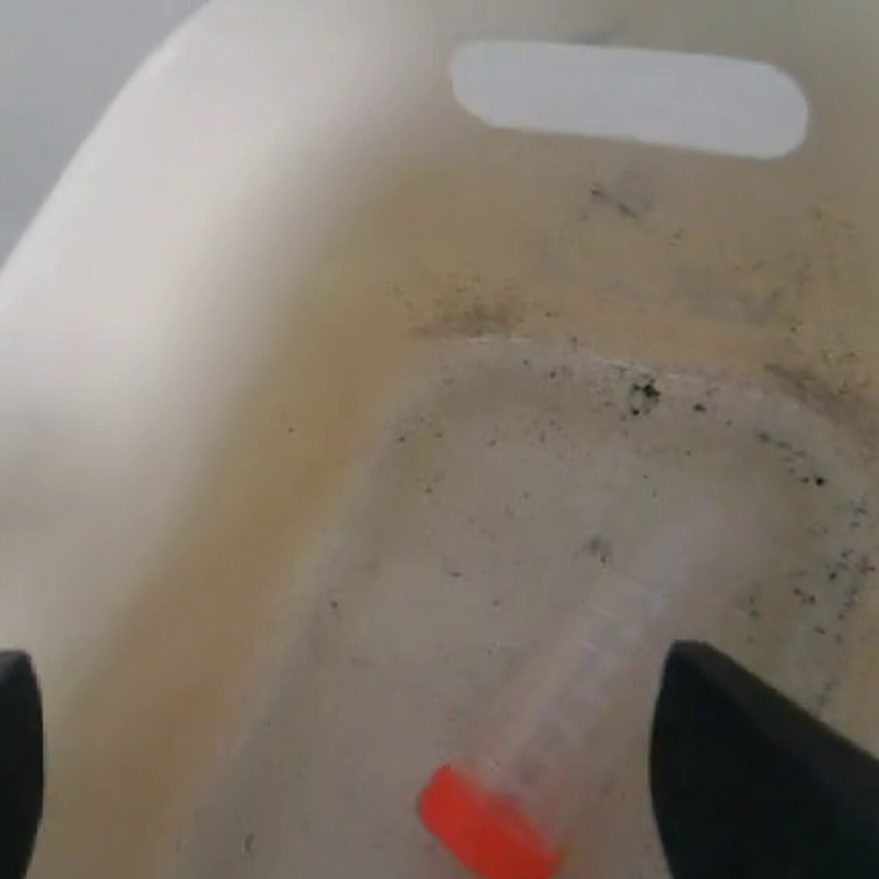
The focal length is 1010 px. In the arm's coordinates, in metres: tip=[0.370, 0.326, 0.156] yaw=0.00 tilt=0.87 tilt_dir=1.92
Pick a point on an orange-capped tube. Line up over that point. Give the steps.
Orange-capped tube: at (560, 718)
Where the gripper would land: (569, 832)
Error right in the picture ~ 0.000 m
Error up in the picture ~ 0.028 m
Picture right, in the arm's axes = (cos(yaw), sin(yaw)) = (cos(0.00), sin(0.00)) = (1.000, 0.000)
Picture up, in the arm's axes = (-sin(yaw), cos(yaw)) = (0.000, 1.000)
Move = error right * picture right + error up * picture up = 0.000 * (1.000, 0.000) + 0.028 * (0.000, 1.000) = (0.000, 0.028) m
Target = tip + move = (0.370, 0.326) + (0.000, 0.028) = (0.370, 0.354) m
Distance to move = sqrt(0.000**2 + 0.028**2) = 0.028 m
Lined up already (within 0.02 m)? 0.028 >= 0.02, so no
